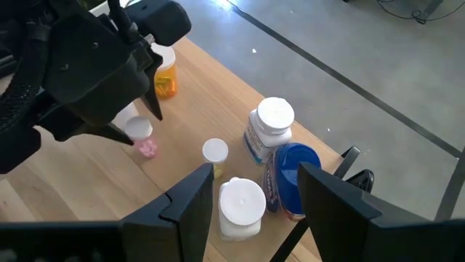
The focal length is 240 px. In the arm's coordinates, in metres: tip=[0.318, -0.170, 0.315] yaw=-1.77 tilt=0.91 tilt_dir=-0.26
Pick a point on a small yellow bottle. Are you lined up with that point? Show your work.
Small yellow bottle: pixel (165, 75)
Spot straight below the gripper: (241, 215)
Offset right in the image ≈ -0.092 m
Offset up in the image ≈ 0.175 m
Image right, in the arm's axes = (cos(yaw), sin(yaw)) = (cos(-1.77), sin(-1.77)) = (-0.198, -0.980)
Image up, in the arm's axes = (-sin(yaw), cos(yaw)) = (0.980, -0.198)
Move = offset right × image right + offset up × image up = -0.092 × (-0.198, -0.980) + 0.175 × (0.980, -0.198) = (0.190, 0.056) m
Target = tip + move = (0.318, -0.170) + (0.190, 0.056) = (0.508, -0.114) m
Distance to move = √(0.190² + 0.056²) = 0.198 m
Lined up (within 0.02 m)? 0.198 ≥ 0.02, so no
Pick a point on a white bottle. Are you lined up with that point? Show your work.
White bottle: pixel (269, 133)
Spot straight below the gripper: (241, 215)
Offset right in the image ≈ 0.031 m
Offset up in the image ≈ 0.084 m
Image right, in the arm's axes = (cos(yaw), sin(yaw)) = (cos(-1.77), sin(-1.77)) = (-0.198, -0.980)
Image up, in the arm's axes = (-sin(yaw), cos(yaw)) = (0.980, -0.198)
Move = offset right × image right + offset up × image up = 0.031 × (-0.198, -0.980) + 0.084 × (0.980, -0.198) = (0.076, -0.047) m
Target = tip + move = (0.318, -0.170) + (0.076, -0.047) = (0.394, -0.217) m
Distance to move = √(0.076² + (-0.047)²) = 0.089 m
Lined up (within 0.02 m)? 0.089 ≥ 0.02, so no
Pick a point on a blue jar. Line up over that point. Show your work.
Blue jar: pixel (294, 153)
Spot straight below the gripper: (241, 215)
Offset right in the image ≈ 0.050 m
Offset up in the image ≈ 0.055 m
Image right, in the arm's axes = (cos(yaw), sin(yaw)) = (cos(-1.77), sin(-1.77)) = (-0.198, -0.980)
Image up, in the arm's axes = (-sin(yaw), cos(yaw)) = (0.980, -0.198)
Move = offset right × image right + offset up × image up = 0.050 × (-0.198, -0.980) + 0.055 × (0.980, -0.198) = (0.044, -0.060) m
Target = tip + move = (0.318, -0.170) + (0.044, -0.060) = (0.362, -0.230) m
Distance to move = √(0.044² + (-0.060)²) = 0.074 m
Lined up before the move (within 0.02 m)? 0.074 ≥ 0.02, so no
